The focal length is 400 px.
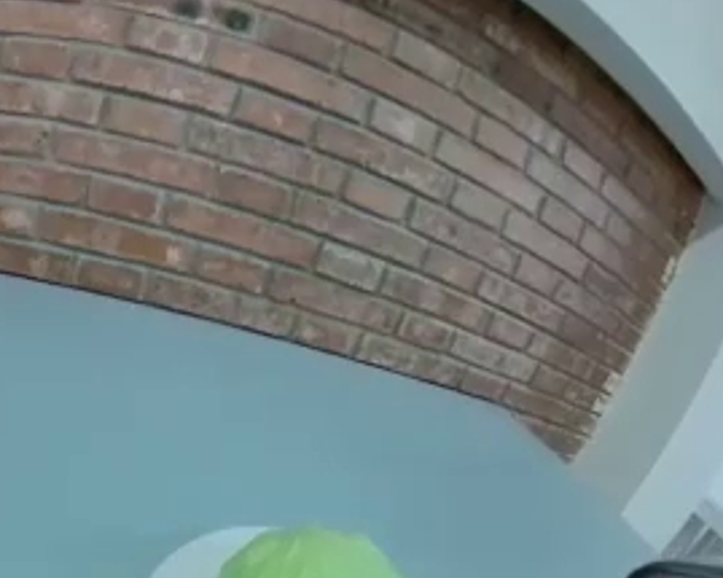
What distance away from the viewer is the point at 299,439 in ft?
1.174

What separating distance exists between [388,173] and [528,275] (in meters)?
0.333

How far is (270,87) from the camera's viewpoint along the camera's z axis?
1.905ft

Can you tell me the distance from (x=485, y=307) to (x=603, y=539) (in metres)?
0.443

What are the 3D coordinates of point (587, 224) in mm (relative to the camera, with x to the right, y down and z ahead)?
(445, -144, 820)

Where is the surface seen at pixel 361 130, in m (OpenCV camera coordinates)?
(0.005, -0.239, 0.638)

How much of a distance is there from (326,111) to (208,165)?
18.8cm

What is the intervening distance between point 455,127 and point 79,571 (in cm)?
74.1

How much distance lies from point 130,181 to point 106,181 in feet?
0.114

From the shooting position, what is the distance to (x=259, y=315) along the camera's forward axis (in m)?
0.632

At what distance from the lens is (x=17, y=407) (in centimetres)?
22.3

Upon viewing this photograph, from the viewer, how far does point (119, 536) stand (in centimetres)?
16.2

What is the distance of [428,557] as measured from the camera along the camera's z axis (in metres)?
0.261

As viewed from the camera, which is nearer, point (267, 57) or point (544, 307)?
point (267, 57)

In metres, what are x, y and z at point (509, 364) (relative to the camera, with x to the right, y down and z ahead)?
(0.303, 0.140, 0.824)

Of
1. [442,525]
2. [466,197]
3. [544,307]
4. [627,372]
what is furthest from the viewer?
[627,372]

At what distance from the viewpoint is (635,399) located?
0.911 m

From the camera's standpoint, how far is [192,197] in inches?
22.37

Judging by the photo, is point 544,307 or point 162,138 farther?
point 544,307

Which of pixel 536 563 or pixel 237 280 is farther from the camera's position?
pixel 237 280

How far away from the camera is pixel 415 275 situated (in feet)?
2.341

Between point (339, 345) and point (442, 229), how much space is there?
257mm

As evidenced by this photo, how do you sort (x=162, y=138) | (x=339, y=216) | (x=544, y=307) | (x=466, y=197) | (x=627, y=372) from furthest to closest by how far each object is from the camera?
(x=627, y=372) → (x=544, y=307) → (x=466, y=197) → (x=339, y=216) → (x=162, y=138)
